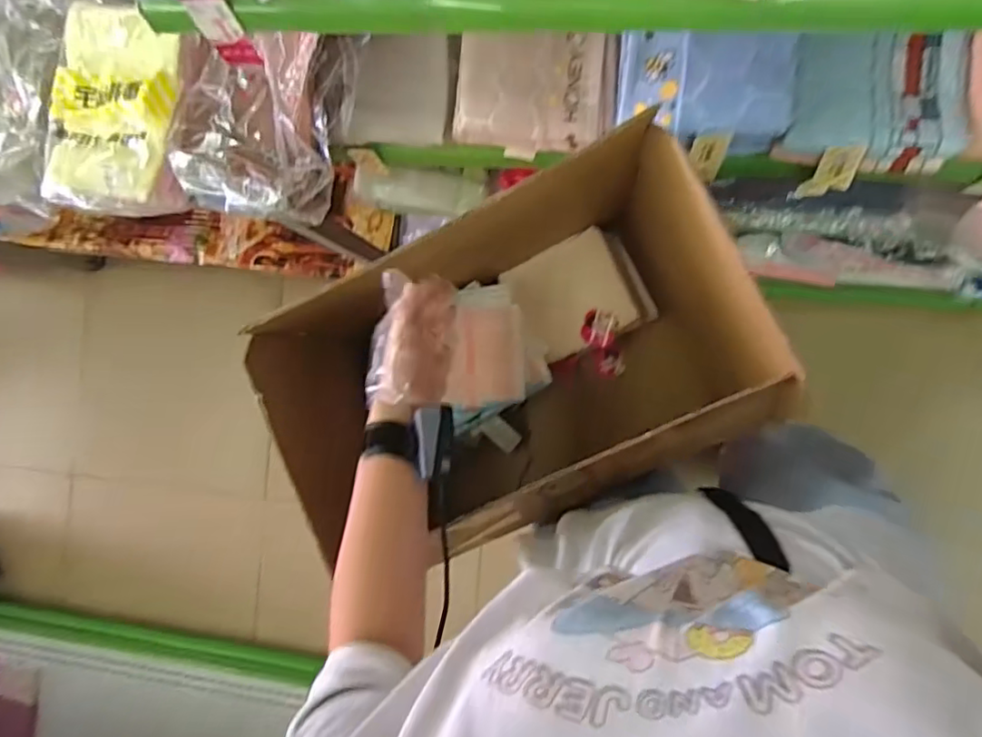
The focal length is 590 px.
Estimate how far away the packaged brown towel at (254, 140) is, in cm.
75.2
